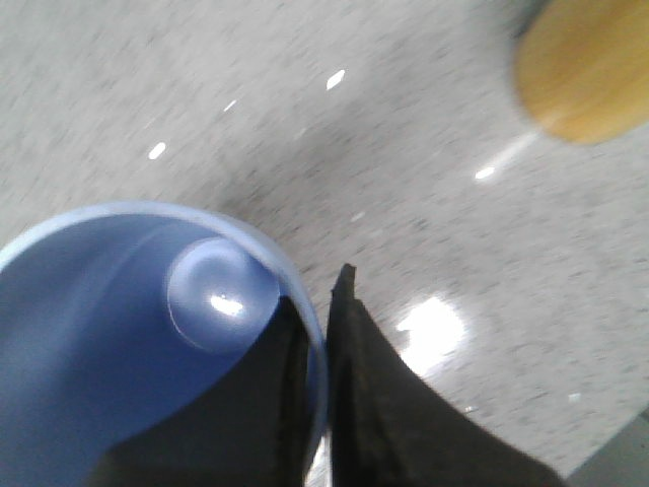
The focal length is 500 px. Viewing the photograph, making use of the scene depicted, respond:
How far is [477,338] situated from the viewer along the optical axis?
0.267 m

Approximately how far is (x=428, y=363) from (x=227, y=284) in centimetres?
12.6

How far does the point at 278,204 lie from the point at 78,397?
0.512 feet

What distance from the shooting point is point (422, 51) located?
288 mm

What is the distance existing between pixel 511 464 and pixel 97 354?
129 mm

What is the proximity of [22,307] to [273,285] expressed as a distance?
0.299 ft

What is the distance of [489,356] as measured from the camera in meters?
0.265

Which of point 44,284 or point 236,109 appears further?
point 236,109

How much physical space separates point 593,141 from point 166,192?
23.4cm

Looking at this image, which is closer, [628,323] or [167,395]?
[167,395]

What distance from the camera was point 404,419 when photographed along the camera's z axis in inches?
2.75

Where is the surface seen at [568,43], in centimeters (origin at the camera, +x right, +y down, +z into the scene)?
(10.0, -7.3, 20.6)

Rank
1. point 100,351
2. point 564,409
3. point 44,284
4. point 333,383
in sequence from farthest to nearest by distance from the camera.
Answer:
point 564,409, point 100,351, point 44,284, point 333,383

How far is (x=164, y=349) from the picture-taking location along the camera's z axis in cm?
17.9

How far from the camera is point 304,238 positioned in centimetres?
27.5

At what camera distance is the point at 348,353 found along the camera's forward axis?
0.092 meters

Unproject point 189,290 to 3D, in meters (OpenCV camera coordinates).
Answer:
(-0.053, 0.027, 0.195)

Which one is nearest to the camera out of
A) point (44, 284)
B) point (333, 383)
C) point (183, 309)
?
point (333, 383)

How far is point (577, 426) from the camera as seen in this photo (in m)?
0.260

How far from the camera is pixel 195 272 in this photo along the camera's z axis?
0.196 metres

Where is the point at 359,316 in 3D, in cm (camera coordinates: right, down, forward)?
(0.7, 2.1, 10.8)

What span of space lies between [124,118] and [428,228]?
0.184 metres

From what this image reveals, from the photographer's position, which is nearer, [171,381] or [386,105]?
[171,381]
